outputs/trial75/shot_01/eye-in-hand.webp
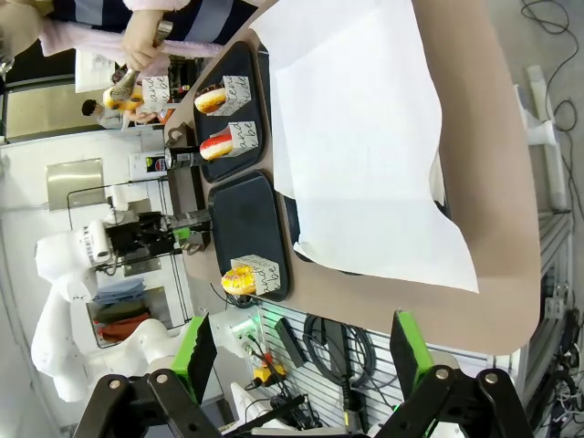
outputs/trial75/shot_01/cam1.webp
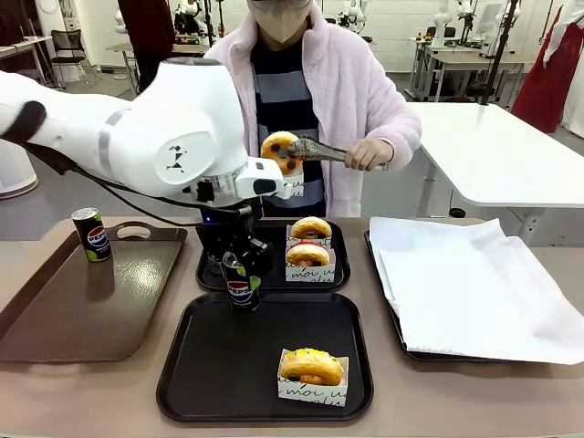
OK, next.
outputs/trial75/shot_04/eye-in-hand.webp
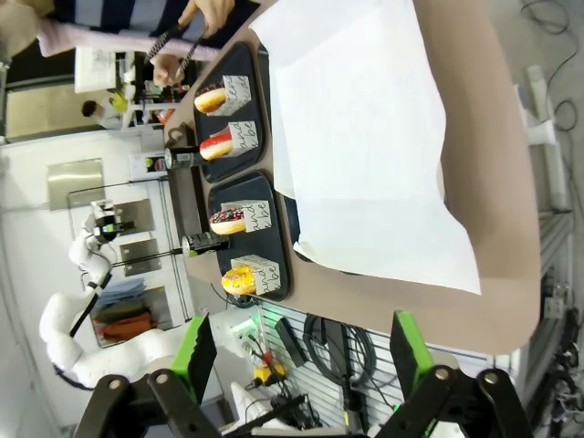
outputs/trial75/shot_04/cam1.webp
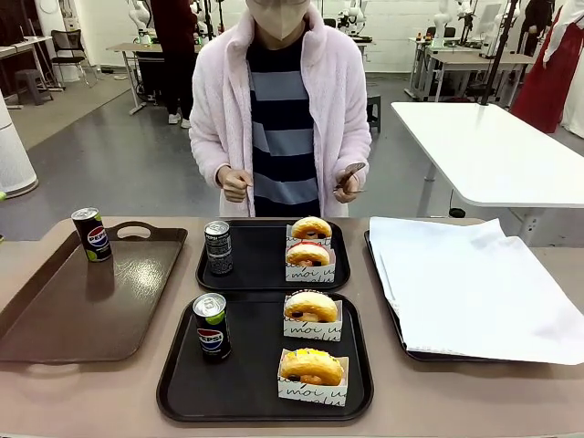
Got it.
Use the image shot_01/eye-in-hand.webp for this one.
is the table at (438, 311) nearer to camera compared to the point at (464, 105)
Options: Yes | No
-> No
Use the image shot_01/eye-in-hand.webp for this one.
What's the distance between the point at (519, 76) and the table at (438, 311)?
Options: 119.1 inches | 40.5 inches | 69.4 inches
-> 40.5 inches
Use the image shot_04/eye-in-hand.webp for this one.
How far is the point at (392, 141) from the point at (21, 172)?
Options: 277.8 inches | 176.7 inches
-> 176.7 inches
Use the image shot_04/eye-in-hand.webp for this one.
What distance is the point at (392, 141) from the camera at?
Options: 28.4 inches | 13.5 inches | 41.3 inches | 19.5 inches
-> 13.5 inches
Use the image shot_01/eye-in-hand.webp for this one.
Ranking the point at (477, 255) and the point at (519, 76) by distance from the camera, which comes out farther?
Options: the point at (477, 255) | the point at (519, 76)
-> the point at (519, 76)
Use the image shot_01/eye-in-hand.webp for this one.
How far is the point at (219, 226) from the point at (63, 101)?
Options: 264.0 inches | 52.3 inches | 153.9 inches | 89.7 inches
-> 153.9 inches
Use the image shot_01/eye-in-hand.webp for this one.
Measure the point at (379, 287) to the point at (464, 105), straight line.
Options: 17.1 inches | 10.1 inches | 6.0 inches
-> 10.1 inches
